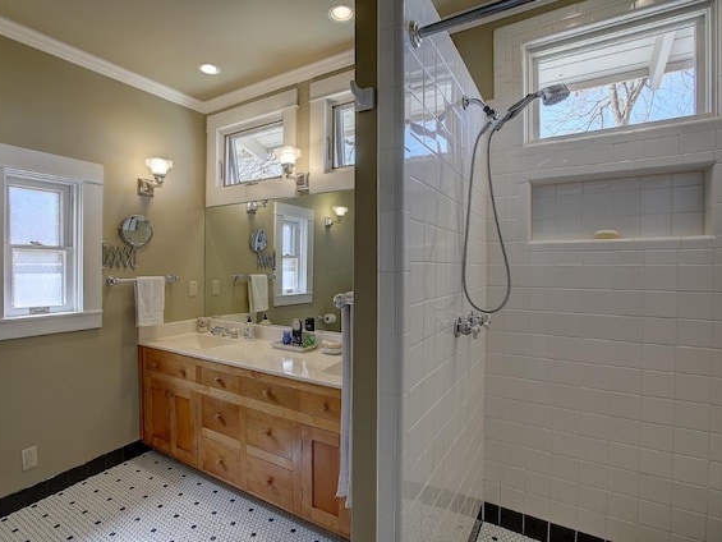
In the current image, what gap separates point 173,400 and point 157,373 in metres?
0.24

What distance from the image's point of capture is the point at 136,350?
264cm

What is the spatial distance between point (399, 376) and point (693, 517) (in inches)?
63.3

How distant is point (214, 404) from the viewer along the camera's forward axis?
2205 millimetres

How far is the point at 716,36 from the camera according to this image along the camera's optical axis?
158cm

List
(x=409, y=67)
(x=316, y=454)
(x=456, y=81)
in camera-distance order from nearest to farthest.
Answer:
(x=409, y=67) < (x=456, y=81) < (x=316, y=454)

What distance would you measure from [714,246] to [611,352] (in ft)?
1.93

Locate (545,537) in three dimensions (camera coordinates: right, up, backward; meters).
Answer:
(0.92, -1.33, -1.89)

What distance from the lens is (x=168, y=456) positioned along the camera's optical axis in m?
2.59

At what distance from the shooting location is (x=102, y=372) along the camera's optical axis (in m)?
2.43

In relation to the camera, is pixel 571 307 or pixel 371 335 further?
pixel 571 307

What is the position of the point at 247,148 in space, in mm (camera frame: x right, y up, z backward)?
(-911, 973, -2934)

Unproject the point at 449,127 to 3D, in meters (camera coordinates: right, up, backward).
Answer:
(0.33, 0.54, -1.42)

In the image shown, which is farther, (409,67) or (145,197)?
(145,197)

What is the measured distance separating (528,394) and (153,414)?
2.43 metres

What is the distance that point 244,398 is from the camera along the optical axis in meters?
2.06

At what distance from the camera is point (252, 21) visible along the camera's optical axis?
2.03 metres

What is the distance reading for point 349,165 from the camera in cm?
244

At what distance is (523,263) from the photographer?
1.92 meters

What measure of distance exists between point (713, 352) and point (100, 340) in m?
3.30

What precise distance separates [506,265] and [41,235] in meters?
2.65

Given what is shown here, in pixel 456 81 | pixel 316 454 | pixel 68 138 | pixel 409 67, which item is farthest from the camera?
pixel 68 138

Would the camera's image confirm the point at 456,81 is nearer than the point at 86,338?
Yes
